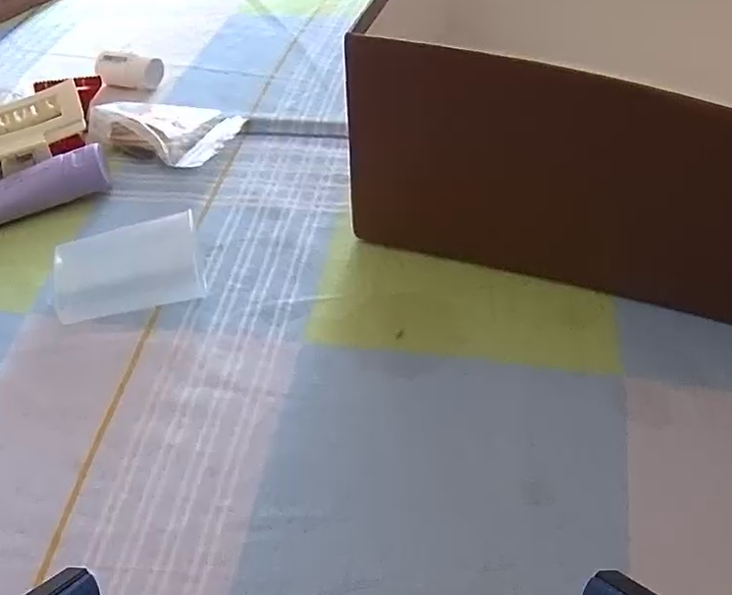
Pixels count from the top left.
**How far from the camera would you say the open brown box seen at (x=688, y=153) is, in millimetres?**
That's 281 mm.

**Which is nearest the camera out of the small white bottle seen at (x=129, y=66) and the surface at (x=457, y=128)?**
The surface at (x=457, y=128) is in front.

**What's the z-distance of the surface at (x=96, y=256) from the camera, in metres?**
0.337 m, roughly.

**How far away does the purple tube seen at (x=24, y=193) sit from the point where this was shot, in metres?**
Somewhere near 0.394 m.

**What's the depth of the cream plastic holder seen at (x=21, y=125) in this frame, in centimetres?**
Approximately 42.3 cm.

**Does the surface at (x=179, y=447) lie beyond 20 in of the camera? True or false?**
False

